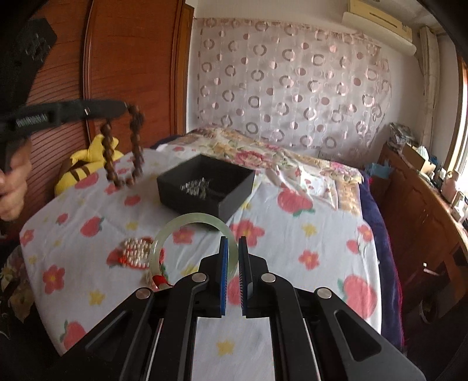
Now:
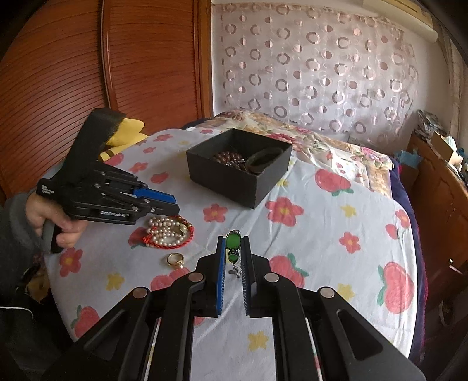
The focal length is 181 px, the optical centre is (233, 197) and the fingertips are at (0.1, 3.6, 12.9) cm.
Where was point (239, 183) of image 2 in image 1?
[204, 208]
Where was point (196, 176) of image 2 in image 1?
[166, 200]
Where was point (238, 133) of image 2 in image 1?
[206, 159]
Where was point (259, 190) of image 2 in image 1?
[222, 215]
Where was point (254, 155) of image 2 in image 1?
[219, 179]
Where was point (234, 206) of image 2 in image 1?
[200, 229]
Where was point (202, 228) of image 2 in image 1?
[172, 249]
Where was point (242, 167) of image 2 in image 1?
[207, 193]
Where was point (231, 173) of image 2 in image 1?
[196, 199]
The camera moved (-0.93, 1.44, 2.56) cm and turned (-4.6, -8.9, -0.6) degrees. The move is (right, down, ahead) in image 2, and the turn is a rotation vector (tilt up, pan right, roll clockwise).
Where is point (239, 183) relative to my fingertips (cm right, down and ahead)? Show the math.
Same point in image 1: (204, 208)
Lens distortion: too large to triangulate
Depth by eye ≈ 23.5 cm
Right of the camera = (x - centre x) * depth / focal length = (239 - 233) * 23.5 / 181 = 0.8 cm
Down from the camera = (y - centre y) * depth / focal length = (183 - 197) * 23.5 / 181 = -1.8 cm
From the fingertips = (right, down, depth) - fingertips = (0.8, -1.8, 23.5) - (0.1, 3.6, 12.9) = (0.7, -5.4, 10.6) cm
If I closed now, would that point be between the fingertips? no
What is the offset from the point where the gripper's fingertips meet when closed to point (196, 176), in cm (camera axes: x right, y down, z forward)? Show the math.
Same point in image 1: (166, 200)
Lens distortion: small
Corrected for the turn = (166, 200) rotated by (4.6, 8.9, 0.6) degrees = (196, 185)
Parallax in y = 185 - 176 = 9 px, too small to triangulate
Depth by eye ≈ 28.6 cm
Right of the camera = (x - centre x) * depth / focal length = (196 - 233) * 28.6 / 181 = -5.8 cm
Down from the camera = (y - centre y) * depth / focal length = (176 - 197) * 28.6 / 181 = -3.3 cm
From the fingertips = (right, down, depth) - fingertips = (-5.8, -3.3, 28.6) - (0.1, 3.6, 12.9) = (-5.9, -6.9, 15.7) cm
If I closed now, would that point be between the fingertips? no
